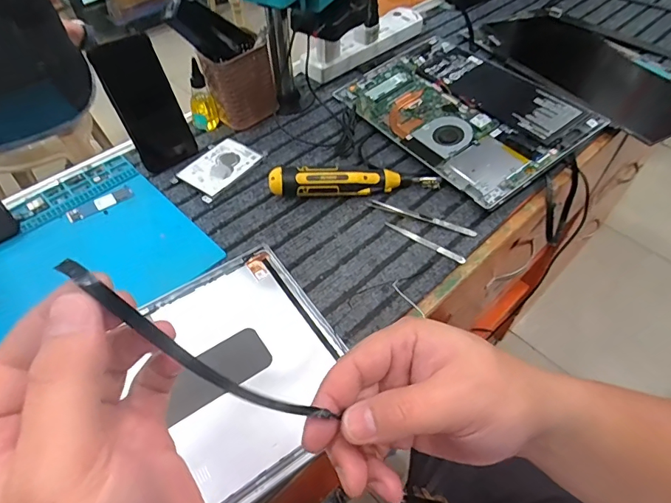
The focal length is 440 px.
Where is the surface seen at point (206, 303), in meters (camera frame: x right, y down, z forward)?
(-0.136, 0.055, 0.465)

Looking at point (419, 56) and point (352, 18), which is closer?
point (352, 18)

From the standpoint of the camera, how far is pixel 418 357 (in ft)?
0.82

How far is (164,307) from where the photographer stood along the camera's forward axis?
1.496 ft

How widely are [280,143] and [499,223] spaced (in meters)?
0.32

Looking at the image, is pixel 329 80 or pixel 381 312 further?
pixel 329 80

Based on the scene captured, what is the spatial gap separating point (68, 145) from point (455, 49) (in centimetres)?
109.2

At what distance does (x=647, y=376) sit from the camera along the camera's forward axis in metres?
1.15

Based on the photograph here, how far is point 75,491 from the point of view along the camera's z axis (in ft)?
0.45

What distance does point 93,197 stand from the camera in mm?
559

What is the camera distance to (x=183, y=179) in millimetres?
573

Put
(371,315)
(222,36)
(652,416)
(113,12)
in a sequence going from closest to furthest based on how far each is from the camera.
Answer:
(652,416) → (371,315) → (222,36) → (113,12)

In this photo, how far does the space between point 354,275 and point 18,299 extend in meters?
0.36

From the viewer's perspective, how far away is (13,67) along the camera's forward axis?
0.97 metres

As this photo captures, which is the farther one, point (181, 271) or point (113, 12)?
point (113, 12)

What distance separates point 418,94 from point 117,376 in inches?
22.83

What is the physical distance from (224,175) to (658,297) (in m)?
1.53

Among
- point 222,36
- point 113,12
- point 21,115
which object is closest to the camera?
point 222,36

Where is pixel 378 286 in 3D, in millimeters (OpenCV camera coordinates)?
(47, 38, 480)

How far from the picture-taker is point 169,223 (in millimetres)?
531

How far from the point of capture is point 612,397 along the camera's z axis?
278 mm

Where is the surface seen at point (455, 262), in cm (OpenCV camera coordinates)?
(13.6, 1.3, 49.8)

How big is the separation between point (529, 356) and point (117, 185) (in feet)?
3.77
